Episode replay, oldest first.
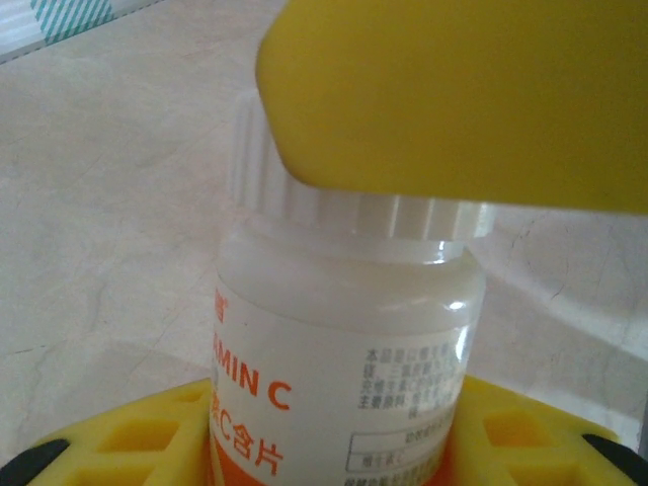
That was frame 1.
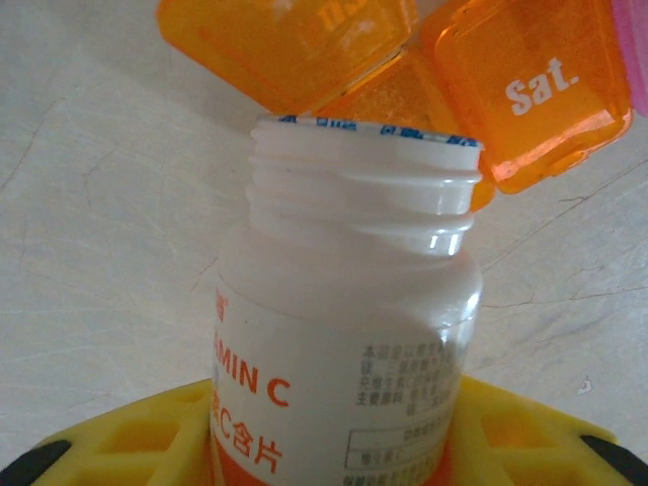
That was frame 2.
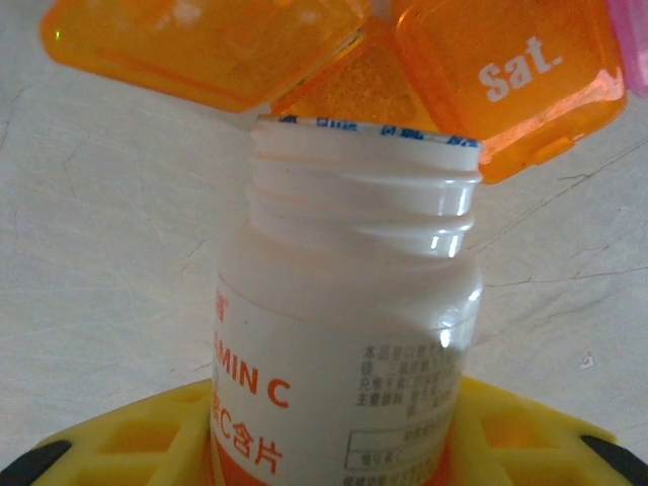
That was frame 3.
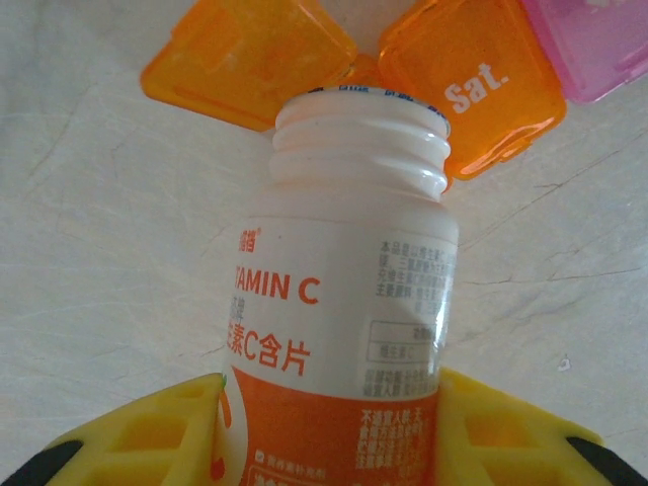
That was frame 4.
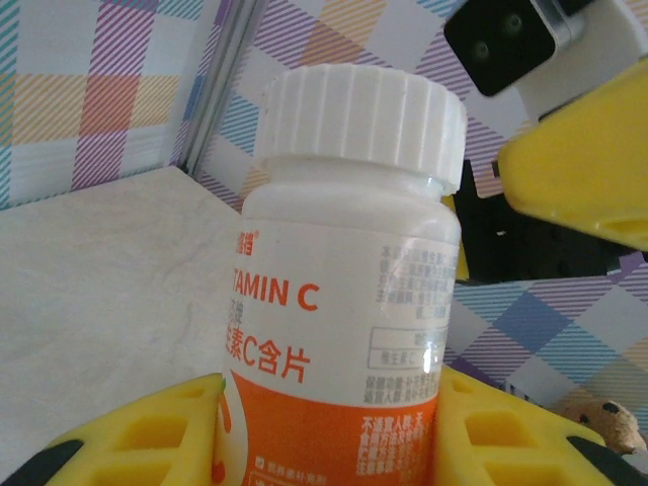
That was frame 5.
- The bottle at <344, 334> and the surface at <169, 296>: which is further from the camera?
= surface at <169, 296>
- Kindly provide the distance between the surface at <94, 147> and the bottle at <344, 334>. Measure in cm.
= 62.4
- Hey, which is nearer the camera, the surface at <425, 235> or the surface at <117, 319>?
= surface at <425, 235>
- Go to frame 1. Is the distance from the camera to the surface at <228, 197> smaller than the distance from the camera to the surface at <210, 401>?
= No
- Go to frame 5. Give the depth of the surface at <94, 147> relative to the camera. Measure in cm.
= 57.3
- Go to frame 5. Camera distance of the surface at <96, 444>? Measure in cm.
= 6.4
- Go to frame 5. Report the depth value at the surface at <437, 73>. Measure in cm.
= 59.3
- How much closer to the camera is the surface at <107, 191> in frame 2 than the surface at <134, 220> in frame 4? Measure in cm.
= 2.9
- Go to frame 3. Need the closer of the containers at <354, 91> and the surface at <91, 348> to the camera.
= containers at <354, 91>
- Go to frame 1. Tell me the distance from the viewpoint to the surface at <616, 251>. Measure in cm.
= 47.8
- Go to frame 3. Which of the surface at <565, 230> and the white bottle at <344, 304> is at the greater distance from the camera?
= surface at <565, 230>
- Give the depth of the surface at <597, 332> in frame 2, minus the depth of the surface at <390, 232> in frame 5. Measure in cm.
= 7.9
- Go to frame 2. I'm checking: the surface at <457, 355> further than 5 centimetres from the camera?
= Yes
